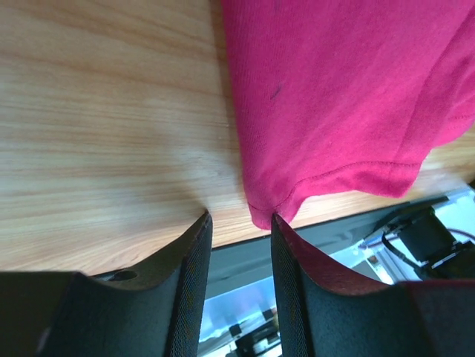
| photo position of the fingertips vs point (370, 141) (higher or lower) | lower |
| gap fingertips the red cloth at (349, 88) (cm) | 8 |
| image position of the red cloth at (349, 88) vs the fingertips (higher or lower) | higher |
